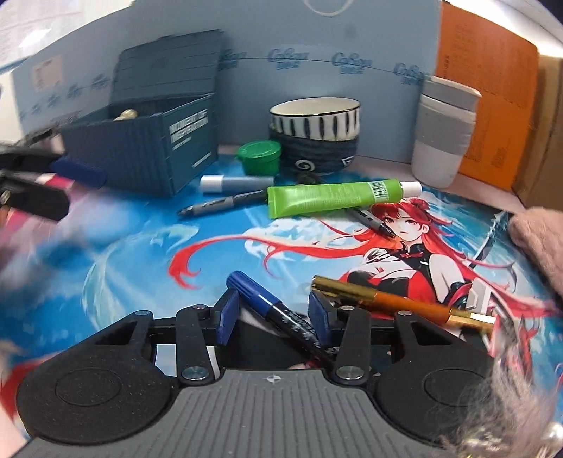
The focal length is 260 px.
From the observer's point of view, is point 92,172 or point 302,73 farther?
point 302,73

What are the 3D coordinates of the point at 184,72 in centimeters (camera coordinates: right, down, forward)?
(-12.0, -22.4, 30.0)

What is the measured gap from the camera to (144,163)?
10.18 inches

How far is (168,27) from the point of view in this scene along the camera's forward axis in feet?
0.946

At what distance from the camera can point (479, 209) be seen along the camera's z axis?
273 mm

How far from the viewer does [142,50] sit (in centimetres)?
30.8

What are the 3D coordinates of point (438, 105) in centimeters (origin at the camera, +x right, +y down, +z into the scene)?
(20.4, -15.8, 24.6)

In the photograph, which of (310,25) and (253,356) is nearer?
(253,356)

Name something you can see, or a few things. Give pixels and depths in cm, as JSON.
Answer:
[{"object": "green lidded tub", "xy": [259, 157], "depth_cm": 26.6}, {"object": "gold-and-orange pen", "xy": [401, 305], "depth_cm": 15.7}, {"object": "blue marker", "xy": [278, 314], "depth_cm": 14.6}, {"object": "white-capped grey marker", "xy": [236, 183], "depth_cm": 27.2}, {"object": "grey-and-white cup", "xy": [443, 130], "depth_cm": 25.8}, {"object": "green tube", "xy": [334, 199], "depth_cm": 24.3}]

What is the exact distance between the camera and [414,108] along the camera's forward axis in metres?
0.311

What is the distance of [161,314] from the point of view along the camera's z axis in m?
0.162

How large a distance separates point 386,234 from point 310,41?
0.272 metres

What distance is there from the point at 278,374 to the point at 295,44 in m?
0.376

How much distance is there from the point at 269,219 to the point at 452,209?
0.744 ft

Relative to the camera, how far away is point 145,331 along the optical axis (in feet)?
0.244

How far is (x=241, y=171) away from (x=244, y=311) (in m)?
0.210

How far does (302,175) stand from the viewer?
0.293m
